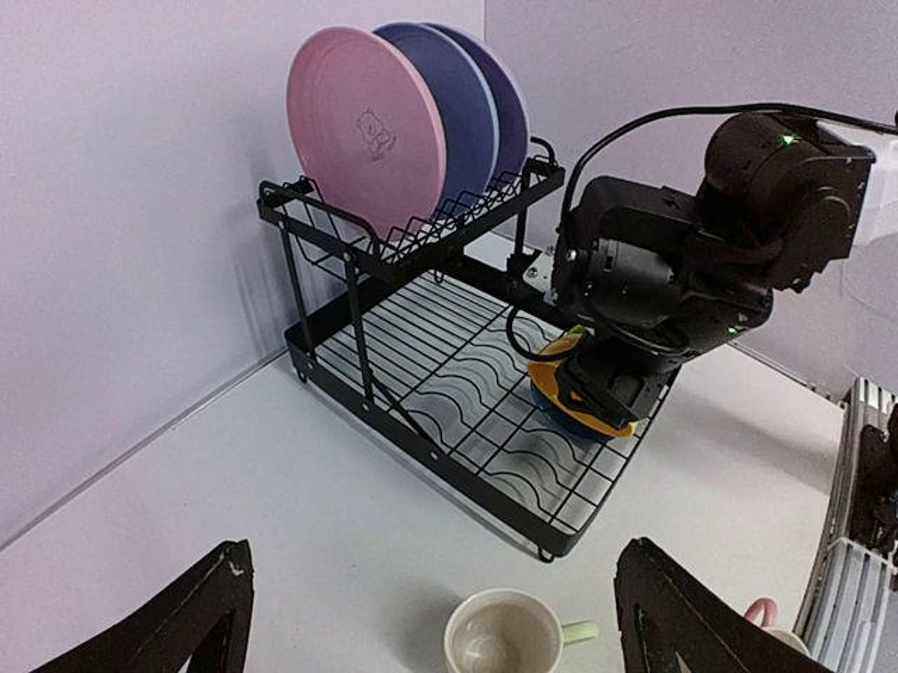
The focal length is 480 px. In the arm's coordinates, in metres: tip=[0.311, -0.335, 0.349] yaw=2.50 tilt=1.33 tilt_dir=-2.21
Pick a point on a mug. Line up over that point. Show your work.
Mug: at (503, 630)
Where the gripper would land: below the picture
Gap right in the picture: about 0.057 m
Gap up in the picture: about 0.069 m
Picture right, in the arm's axes = (cos(yaw), sin(yaw)) = (cos(2.50), sin(2.50)) = (-0.801, 0.598)
Picture up, in the arm's axes = (-sin(yaw), cos(yaw)) = (-0.598, -0.801)
Move = gap right * picture right + gap up * picture up = 0.057 * (-0.801, 0.598) + 0.069 * (-0.598, -0.801) = (-0.087, -0.021) m
Target = tip + move = (0.311, -0.335) + (-0.087, -0.021) = (0.224, -0.356) m
Distance to move = sqrt((-0.087)^2 + (-0.021)^2) = 0.089 m
Already lined up (within 0.02 m)? 0.089 >= 0.02, so no
